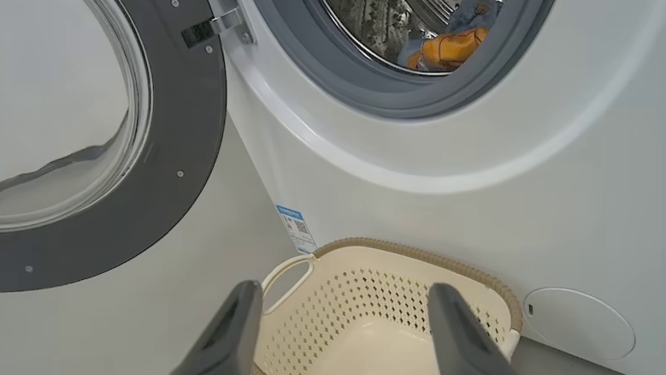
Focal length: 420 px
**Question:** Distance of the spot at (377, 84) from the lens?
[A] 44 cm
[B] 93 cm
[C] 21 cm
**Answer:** A

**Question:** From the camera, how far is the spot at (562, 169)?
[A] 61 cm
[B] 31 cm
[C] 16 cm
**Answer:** B

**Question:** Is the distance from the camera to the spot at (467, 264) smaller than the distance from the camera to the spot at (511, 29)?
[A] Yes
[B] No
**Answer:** B

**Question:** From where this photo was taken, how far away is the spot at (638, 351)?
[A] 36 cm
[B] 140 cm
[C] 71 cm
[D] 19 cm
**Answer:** A

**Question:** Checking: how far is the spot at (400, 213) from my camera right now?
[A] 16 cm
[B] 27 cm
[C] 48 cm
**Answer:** C

